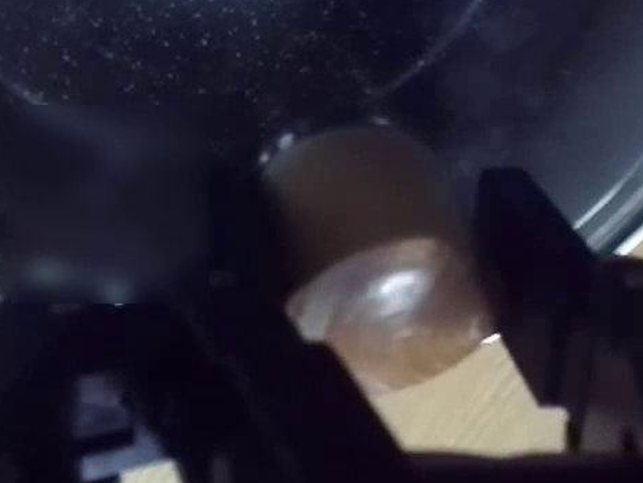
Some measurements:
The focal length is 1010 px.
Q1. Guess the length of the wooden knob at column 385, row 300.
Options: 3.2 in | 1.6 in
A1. 1.6 in

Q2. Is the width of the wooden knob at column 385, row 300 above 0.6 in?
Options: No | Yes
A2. Yes

